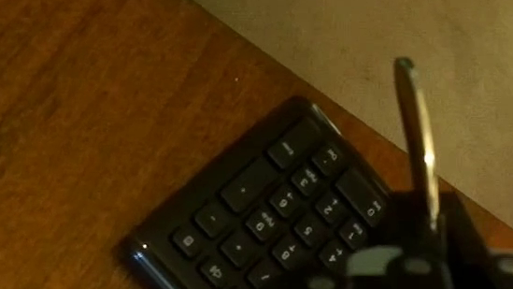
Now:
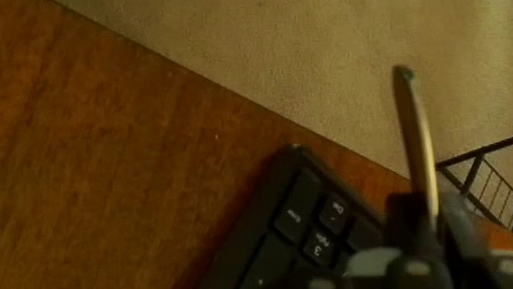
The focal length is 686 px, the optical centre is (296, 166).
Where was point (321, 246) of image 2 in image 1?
[309, 180]
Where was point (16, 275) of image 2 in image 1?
[43, 139]
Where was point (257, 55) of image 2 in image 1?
hidden
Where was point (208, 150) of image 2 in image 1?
[227, 88]
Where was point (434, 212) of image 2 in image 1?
on the gripper
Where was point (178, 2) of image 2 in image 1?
[290, 66]
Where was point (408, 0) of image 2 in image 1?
out of view
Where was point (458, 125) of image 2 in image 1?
out of view
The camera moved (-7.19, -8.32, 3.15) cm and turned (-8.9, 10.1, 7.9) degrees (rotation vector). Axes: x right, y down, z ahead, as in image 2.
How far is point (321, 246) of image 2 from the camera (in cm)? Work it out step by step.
Same point in image 1: (309, 180)
Lens distortion: small
With the camera's turn undone = (309, 180) rotated by (8.9, -10.1, -7.9) degrees = (181, 79)
Disparity in y = 79 - 246 = -167 px
Pixels from centre = 79 - 166 = -87 px
Depth = (focal length * move down - pixels from centre * move ahead) / disparity = (686 * (-8.32) - (-87) * 3.15) / (-167) = (-5707.52 - (-274.05)) / (-167) = -5433.47 / (-167) = 32.5 cm
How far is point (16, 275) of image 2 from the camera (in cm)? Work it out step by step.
Same point in image 1: (43, 139)
Lens distortion: small
With the camera's turn undone = (43, 139) rotated by (8.9, -10.1, -7.9) degrees = (-120, 72)
Disparity in y = 72 - 275 = -203 px
Pixels from centre = 72 - 166 = -94 px
Depth = (focal length * move down - pixels from centre * move ahead) / disparity = (686 * (-8.32) - (-94) * 3.15) / (-203) = (-5707.52 - (-296.1)) / (-203) = -5411.42 / (-203) = 26.7 cm
